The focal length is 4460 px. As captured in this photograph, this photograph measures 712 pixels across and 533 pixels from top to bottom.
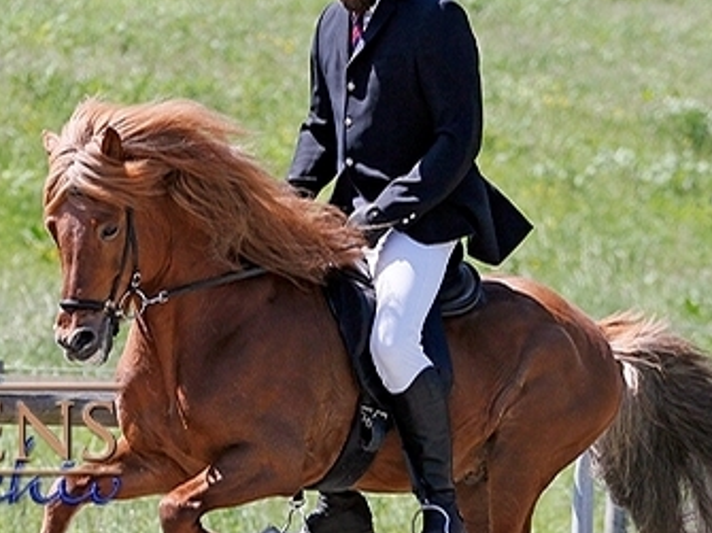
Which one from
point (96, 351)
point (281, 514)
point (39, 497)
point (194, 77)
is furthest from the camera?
point (194, 77)

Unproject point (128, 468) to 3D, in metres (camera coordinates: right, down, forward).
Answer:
(-0.69, 0.61, 13.47)

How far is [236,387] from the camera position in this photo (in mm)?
13331

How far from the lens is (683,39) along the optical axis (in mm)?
67385

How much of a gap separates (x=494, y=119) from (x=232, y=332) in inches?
1656

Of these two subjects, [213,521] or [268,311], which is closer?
[268,311]

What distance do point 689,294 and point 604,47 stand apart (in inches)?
1012

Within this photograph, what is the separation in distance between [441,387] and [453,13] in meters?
1.20

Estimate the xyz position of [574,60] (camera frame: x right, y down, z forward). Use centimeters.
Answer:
(311, -293, 6346)

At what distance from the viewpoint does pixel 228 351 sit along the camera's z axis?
1348cm

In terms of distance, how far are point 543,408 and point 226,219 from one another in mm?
1810

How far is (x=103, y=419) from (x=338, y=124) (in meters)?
2.19

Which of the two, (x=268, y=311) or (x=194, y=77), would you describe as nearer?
(x=268, y=311)

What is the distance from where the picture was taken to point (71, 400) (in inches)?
633

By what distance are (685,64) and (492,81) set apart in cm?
612

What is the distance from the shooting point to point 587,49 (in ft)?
213

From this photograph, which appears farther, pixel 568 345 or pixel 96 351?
pixel 568 345

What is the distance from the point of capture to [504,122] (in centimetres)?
5532

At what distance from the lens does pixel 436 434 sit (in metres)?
14.1

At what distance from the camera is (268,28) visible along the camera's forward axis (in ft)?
203

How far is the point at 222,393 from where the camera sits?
13.3 meters

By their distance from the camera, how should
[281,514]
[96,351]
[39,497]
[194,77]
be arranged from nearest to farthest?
1. [96,351]
2. [39,497]
3. [281,514]
4. [194,77]

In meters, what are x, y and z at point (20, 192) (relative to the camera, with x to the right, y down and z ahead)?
(-3.39, -0.75, 44.99)
